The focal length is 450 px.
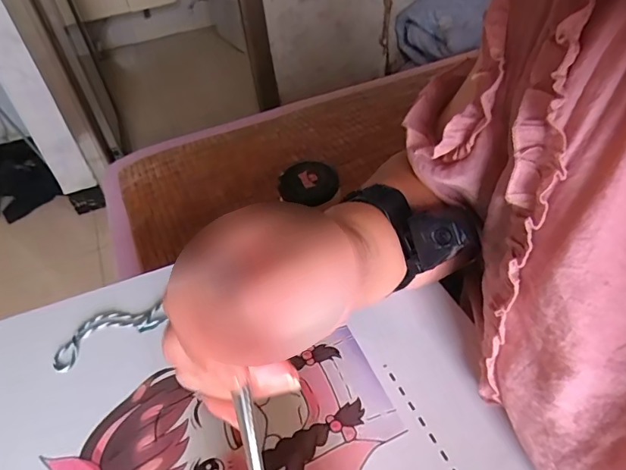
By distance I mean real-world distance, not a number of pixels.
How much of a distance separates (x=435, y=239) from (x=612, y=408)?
0.123 m

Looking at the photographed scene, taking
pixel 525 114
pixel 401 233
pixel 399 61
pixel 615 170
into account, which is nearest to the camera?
pixel 615 170

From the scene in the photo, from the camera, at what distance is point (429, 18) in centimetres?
177.9

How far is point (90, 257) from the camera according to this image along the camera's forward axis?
1725 millimetres

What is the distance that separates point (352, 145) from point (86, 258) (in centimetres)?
125.5

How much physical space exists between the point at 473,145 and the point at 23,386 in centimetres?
35.8

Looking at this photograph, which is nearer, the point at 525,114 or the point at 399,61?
the point at 525,114

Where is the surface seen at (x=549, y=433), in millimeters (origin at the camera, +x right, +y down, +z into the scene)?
(128, 107, 246)

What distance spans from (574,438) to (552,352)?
0.045m

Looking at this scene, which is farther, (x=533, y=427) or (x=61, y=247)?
(x=61, y=247)

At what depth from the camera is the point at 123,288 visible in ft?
1.313

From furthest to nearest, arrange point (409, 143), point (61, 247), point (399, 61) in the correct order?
point (399, 61), point (61, 247), point (409, 143)

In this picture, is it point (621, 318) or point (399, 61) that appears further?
point (399, 61)

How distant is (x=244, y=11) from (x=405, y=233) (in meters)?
1.728

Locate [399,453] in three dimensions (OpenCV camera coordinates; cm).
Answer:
(5.5, 13.8, 28.6)

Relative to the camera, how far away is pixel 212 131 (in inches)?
43.73

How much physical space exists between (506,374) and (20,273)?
1836 mm

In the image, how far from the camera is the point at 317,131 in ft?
3.196

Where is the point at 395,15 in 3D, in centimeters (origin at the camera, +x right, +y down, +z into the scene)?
(34.6, -91.5, 189.5)

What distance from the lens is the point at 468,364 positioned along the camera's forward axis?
0.323 m

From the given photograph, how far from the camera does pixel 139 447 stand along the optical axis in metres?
0.297

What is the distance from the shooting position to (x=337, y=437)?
294mm

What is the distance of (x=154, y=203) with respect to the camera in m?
0.872
